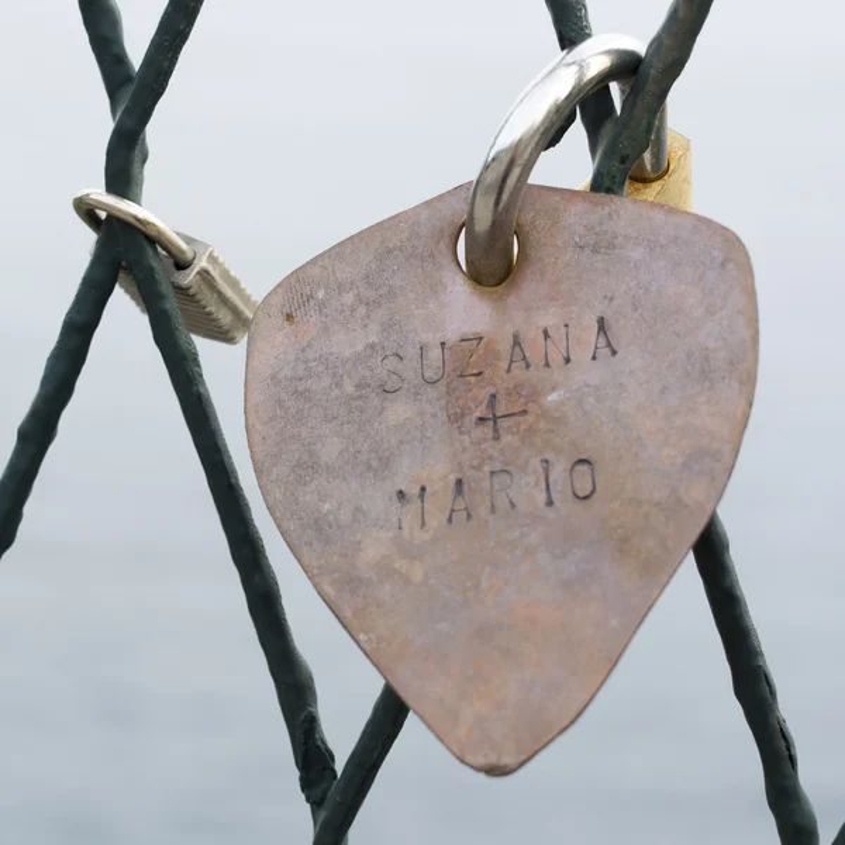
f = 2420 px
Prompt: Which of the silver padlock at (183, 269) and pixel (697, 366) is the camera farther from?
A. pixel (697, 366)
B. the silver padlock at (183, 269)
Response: B

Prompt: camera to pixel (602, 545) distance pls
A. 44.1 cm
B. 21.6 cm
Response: B

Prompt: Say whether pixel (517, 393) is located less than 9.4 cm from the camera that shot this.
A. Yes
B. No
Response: B

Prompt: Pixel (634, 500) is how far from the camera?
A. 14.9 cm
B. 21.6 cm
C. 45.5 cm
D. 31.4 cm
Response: B

